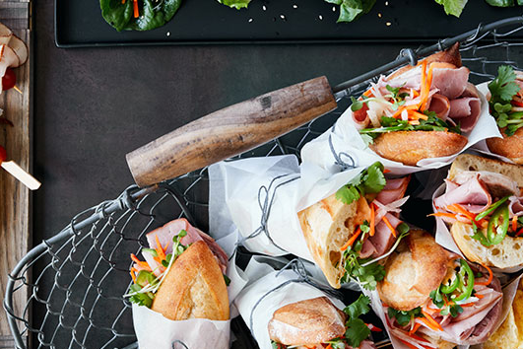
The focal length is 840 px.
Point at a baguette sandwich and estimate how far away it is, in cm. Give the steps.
Location: (437, 297)
Endpoints: (386, 261), (490, 334)
Size in the image = sqrt((490 - 386)^2 + (334 - 261)^2) = 127 px
Real size ≈ 7.5 cm
Distance from the camera = focal length * real size / size in the image = 840 * 7.5 / 127 = 49.6 cm
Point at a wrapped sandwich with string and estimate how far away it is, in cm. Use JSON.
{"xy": [180, 319], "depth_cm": 54.1}
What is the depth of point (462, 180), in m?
0.48
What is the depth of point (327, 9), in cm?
67.3
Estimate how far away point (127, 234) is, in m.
0.68
